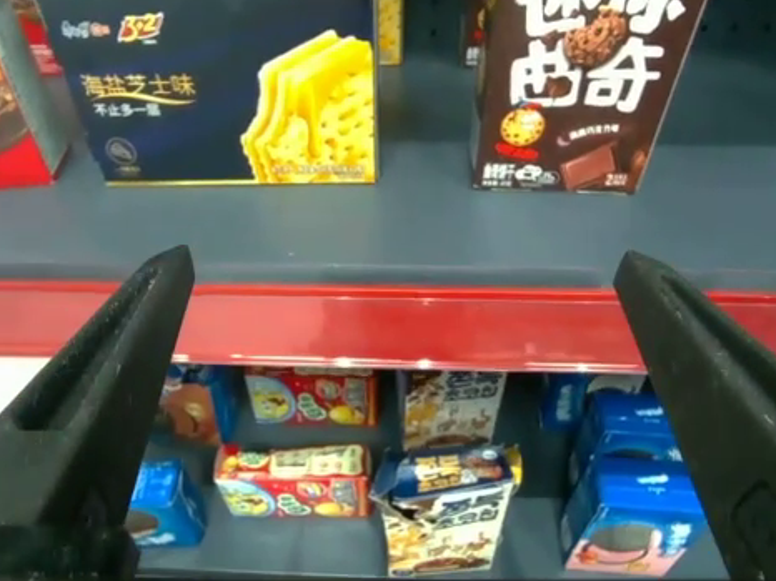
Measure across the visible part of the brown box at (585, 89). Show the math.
Physical size ~ 9.3 cm
Edge pixels: (478, 87), (671, 92)
Size in pixels = sqrt((671 - 478)**2 + (92 - 87)**2) = 193 px
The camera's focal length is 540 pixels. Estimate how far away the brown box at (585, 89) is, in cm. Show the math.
Depth = focal length * physical size / size in pixels = 540 * 9.3 / 193 = 26.0 cm
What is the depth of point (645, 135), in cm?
27.5
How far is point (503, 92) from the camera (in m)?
0.269
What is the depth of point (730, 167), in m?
0.312
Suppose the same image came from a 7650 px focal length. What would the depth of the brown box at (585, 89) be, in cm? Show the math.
Depth = focal length * physical size / size in pixels = 7650 * 9.3 / 193 = 368.6 cm
